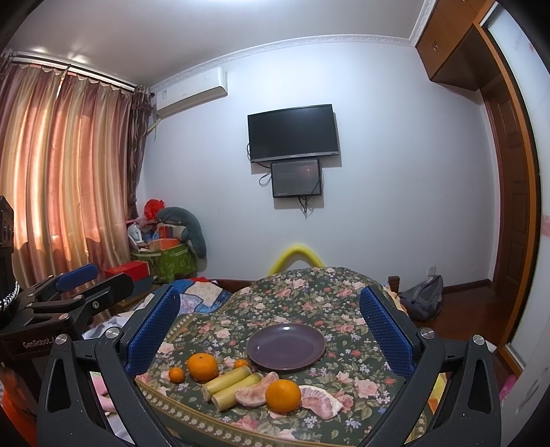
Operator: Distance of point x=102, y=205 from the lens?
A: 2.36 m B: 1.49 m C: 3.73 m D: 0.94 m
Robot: B
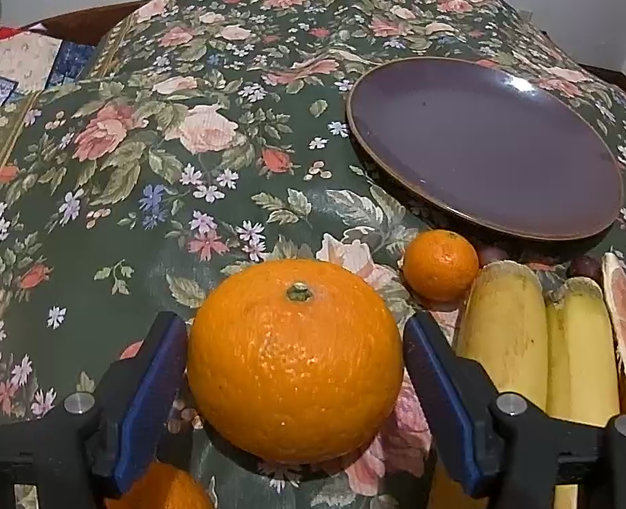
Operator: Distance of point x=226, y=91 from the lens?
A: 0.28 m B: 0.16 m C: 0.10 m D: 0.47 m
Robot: A
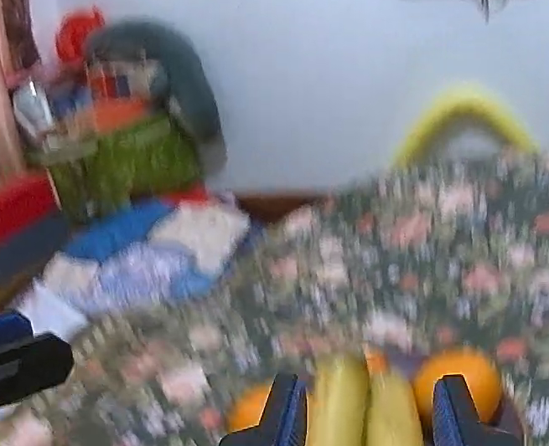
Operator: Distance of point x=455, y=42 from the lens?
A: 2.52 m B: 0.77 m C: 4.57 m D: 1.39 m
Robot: D
